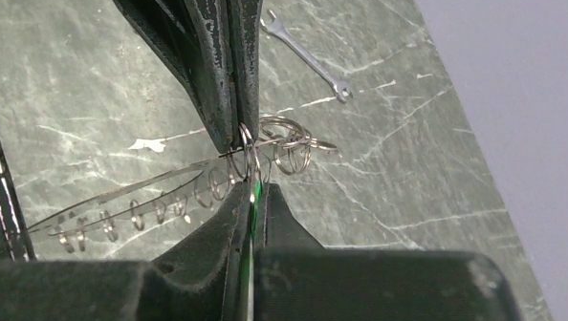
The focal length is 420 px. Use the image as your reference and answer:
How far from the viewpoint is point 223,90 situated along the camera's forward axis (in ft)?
0.424

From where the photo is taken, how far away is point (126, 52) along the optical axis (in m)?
0.423

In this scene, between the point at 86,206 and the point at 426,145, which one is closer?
the point at 86,206

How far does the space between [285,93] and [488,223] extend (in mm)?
430

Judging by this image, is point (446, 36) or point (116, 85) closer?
point (116, 85)

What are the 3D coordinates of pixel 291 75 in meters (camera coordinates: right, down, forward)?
(0.009, -0.112, 0.544)

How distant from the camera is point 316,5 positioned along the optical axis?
0.612 meters

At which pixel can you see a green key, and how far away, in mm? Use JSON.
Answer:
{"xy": [255, 200], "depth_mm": 122}

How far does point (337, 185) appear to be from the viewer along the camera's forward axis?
53.9 centimetres

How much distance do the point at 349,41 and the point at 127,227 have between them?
1.399 feet

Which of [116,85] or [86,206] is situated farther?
[116,85]

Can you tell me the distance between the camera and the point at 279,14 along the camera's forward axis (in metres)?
0.562

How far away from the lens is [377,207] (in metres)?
0.570

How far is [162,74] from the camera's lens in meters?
0.439

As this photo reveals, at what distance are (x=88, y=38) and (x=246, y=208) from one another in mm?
371

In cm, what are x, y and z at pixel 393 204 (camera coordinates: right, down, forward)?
(15.3, 6.2, 59.0)

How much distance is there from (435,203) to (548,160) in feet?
0.710

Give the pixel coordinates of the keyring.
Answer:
[245, 161]

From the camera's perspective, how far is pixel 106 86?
40.3 cm
